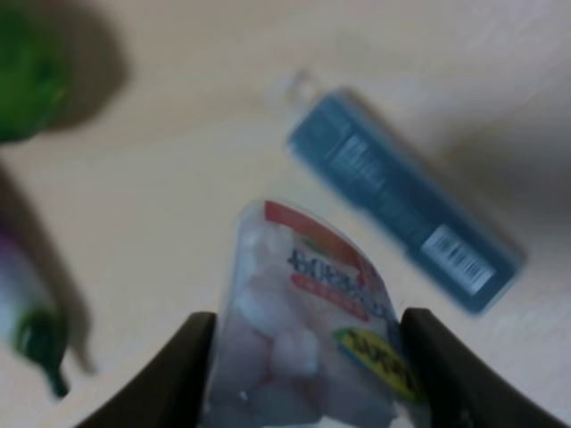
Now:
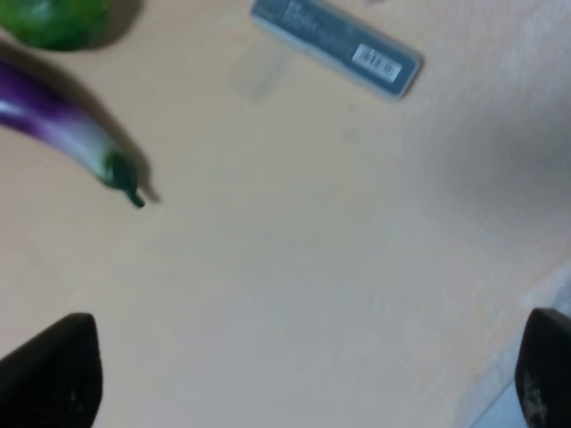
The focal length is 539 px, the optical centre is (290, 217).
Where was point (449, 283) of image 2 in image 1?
out of view
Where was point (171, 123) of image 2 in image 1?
[134, 265]
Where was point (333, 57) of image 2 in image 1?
[392, 237]
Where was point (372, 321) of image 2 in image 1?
out of view
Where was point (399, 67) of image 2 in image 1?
[490, 272]
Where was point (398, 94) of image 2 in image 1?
[479, 311]
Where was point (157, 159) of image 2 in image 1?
[104, 310]
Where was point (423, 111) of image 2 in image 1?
[506, 330]
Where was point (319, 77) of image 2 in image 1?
[365, 249]
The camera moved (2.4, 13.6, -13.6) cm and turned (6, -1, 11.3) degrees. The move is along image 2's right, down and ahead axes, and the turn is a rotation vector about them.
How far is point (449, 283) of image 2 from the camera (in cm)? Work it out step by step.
Same point in image 1: out of view, so can't triangulate
Depth by eye ~ 40.0 cm
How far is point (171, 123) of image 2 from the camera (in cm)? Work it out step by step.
Same point in image 1: (134, 265)
Lens distortion: small
With the camera's turn undone = (134, 265) rotated by (-6, 1, -11.3) degrees = (160, 351)
Parallax in y = 351 - 123 = 228 px
Pixels from centre = 351 - 217 = 134 px
Depth = (focal length * move down - pixels from centre * move ahead) / parallax = (539 * 13.6 - 134 * (-13.6)) / 228 = (7330.4 - (-1822.4)) / 228 = 9152.8 / 228 = 40.1 cm
